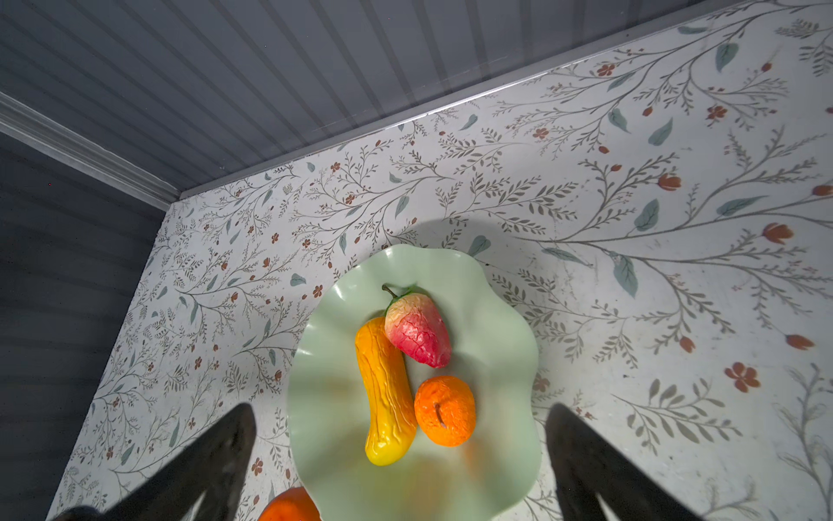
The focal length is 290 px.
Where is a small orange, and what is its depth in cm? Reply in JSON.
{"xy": [444, 402], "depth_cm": 23.6}
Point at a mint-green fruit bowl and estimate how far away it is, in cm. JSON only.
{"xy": [467, 482], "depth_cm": 21.9}
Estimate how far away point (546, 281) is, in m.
0.27
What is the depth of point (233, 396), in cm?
39.6
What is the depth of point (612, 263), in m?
0.26
